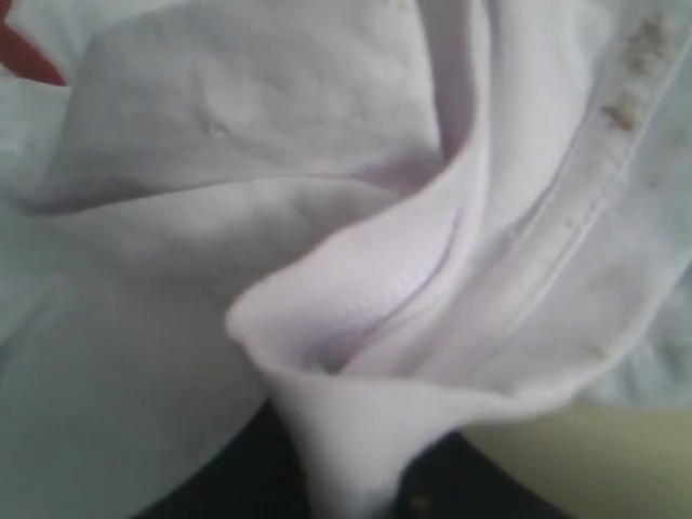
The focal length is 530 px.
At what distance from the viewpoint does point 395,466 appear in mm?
73

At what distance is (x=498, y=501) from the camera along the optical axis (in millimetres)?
64

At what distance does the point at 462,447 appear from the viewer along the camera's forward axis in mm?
78

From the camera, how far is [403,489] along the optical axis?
0.067m

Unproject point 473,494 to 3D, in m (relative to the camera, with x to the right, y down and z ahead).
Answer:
(0.016, 0.031, 0.066)

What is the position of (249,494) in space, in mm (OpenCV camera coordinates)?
(-11, 31, 65)

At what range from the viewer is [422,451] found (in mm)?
77

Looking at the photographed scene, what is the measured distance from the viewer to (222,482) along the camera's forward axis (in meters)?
0.068

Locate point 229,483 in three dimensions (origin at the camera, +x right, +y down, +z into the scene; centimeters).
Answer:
(-1.4, 3.1, 6.7)

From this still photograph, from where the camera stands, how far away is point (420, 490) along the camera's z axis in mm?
67

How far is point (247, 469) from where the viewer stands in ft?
0.233

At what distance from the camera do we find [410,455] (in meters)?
0.075
